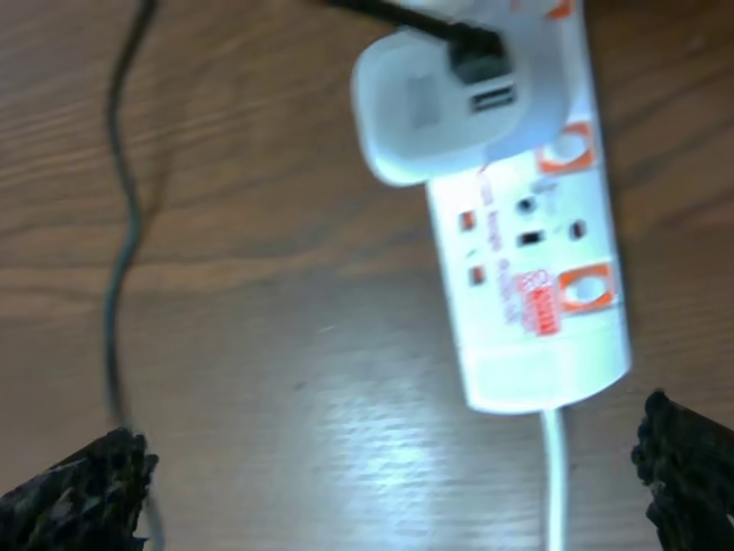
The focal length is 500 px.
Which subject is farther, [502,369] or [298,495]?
[298,495]

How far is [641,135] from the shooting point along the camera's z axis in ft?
0.644

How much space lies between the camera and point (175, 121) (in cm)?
25.3

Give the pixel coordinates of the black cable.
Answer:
[132, 230]

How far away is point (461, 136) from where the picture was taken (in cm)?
15.9

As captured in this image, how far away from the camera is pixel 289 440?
0.884 ft

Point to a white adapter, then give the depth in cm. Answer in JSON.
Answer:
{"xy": [445, 100], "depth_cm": 15.7}

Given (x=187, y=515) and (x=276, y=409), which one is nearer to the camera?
(x=276, y=409)

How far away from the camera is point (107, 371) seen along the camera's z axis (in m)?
0.295

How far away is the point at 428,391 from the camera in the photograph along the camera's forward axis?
24.2 cm

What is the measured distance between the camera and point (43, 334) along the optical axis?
0.998 ft

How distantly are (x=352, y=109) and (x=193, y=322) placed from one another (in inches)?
5.59

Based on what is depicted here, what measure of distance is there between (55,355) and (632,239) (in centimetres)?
32.4

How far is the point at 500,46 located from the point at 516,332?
0.364 feet

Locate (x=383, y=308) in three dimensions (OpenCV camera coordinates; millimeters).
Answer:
(8, 16, 240)

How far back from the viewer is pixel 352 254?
239 millimetres

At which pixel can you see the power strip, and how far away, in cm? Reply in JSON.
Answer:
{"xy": [537, 268], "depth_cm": 19.2}

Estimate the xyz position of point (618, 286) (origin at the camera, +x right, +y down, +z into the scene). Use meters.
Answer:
(0.099, 0.004, 0.194)

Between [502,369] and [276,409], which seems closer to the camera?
[502,369]

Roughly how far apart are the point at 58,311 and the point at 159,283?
7.7 centimetres
